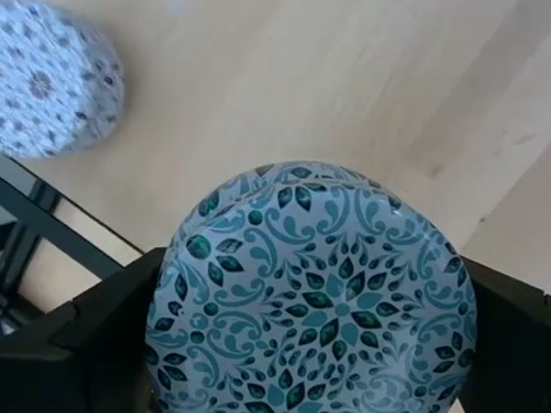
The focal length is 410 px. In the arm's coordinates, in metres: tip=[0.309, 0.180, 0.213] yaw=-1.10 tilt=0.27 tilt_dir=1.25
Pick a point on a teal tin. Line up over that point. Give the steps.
Teal tin: at (310, 291)
Going straight down, the gripper lands at: (287, 259)
Gap right in the image ≈ 0.007 m
Gap up in the image ≈ 0.008 m (measured parallel to the ground, though from here the point appears below the landing spot)
Image right, in the arm's axes = (cos(yaw), sin(yaw)) = (cos(-1.10), sin(-1.10)) = (0.454, -0.891)
Image up, in the arm's axes = (-sin(yaw), cos(yaw)) = (0.891, 0.454)
Move = gap right × image right + gap up × image up = 0.007 × (0.454, -0.891) + 0.008 × (0.891, 0.454) = (0.010, -0.003) m
New position = tip + move = (0.309, 0.180) + (0.010, -0.003) = (0.319, 0.177) m
Length of the move = √(0.010² + (-0.003)²) = 0.010 m
Lined up to begin with (within 0.02 m)? 0.010 < 0.02, so yes
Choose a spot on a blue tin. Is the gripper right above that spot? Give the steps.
Blue tin: at (36, 77)
Going straight down, the gripper lands at: (287, 259)
Gap right in the image ≈ -0.098 m
Gap up in the image ≈ 0.053 m
Image right, in the arm's axes = (cos(yaw), sin(yaw)) = (cos(-1.10), sin(-1.10)) = (0.454, -0.891)
Image up, in the arm's axes = (-sin(yaw), cos(yaw)) = (0.891, 0.454)
Move = gap right × image right + gap up × image up = -0.098 × (0.454, -0.891) + 0.053 × (0.891, 0.454) = (0.003, 0.111) m
New position = tip + move = (0.309, 0.180) + (0.003, 0.111) = (0.312, 0.291) m
Length of the move = √(0.003² + 0.111²) = 0.111 m
Lined up (within 0.02 m)? 0.111 ≥ 0.02, so no
